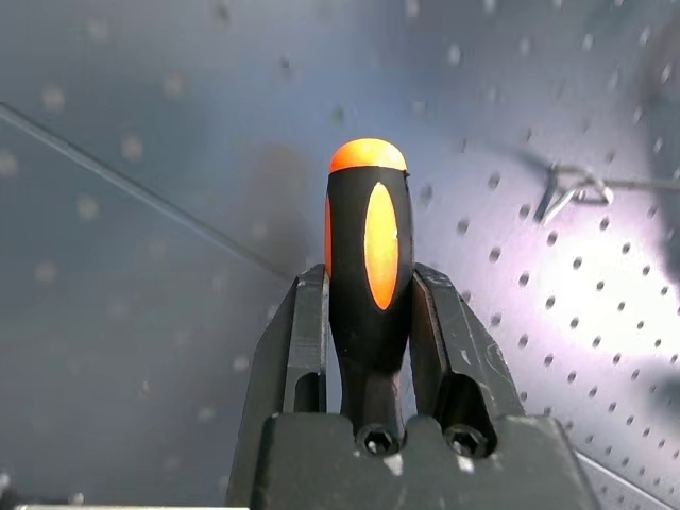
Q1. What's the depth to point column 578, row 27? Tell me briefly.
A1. Somewhere near 18.3 centimeters.

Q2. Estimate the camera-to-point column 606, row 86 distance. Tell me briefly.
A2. The camera is 19.6 centimeters from point column 606, row 86.

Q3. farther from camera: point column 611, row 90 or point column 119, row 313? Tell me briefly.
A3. I think point column 611, row 90.

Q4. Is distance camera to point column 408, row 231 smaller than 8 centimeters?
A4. No.

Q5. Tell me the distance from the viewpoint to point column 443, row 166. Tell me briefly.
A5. About 17.6 centimeters.

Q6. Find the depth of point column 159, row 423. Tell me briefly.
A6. Point column 159, row 423 sits about 15.8 centimeters away.

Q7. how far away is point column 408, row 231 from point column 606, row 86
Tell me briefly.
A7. Best guess: 15.4 centimeters.

